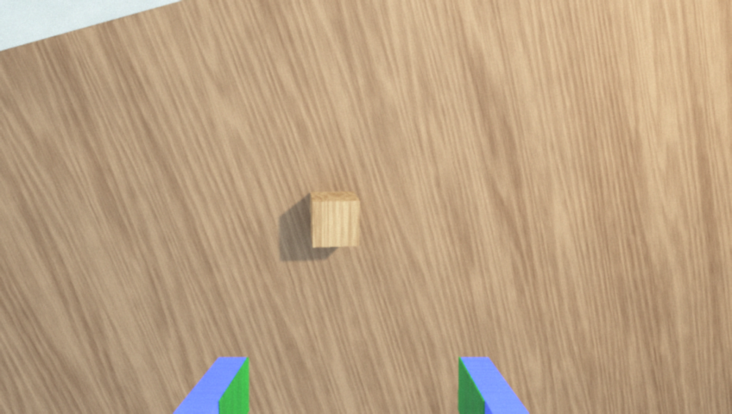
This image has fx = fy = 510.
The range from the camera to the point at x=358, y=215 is 0.400 m.
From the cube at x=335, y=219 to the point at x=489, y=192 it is 0.146 m.
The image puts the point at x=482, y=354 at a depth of 0.489 m.
